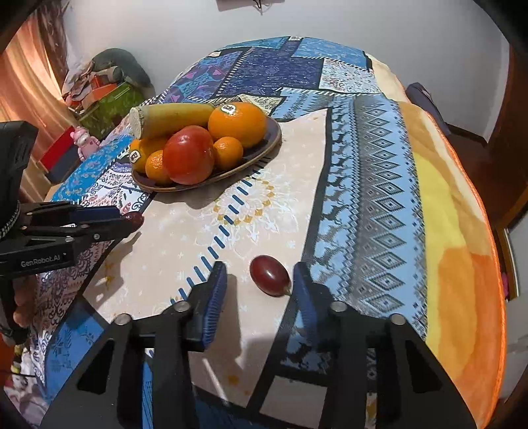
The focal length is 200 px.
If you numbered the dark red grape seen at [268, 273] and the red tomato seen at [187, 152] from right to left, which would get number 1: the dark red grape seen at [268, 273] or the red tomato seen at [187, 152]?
The dark red grape
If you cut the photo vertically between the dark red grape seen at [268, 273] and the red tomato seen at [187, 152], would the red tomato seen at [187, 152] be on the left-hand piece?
Yes
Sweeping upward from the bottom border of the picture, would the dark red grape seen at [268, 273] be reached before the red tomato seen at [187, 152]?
Yes
